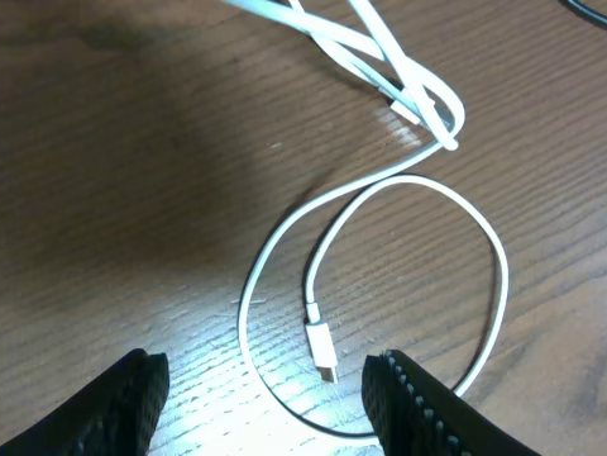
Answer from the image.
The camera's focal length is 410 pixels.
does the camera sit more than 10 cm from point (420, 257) Yes
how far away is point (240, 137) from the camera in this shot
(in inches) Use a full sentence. The camera sees point (240, 137) at a depth of 6.1 in.
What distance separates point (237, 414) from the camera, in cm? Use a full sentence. The estimated depth of point (237, 414) from the camera is 15.7 cm.
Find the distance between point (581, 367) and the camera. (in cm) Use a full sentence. The camera is separated from point (581, 367) by 20.8 cm.
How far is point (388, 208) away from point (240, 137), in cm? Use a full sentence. The straight-line distance between point (388, 208) and point (240, 137) is 6.8 cm.
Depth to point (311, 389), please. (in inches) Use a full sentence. The range from the camera to point (311, 389) is 6.5 in.
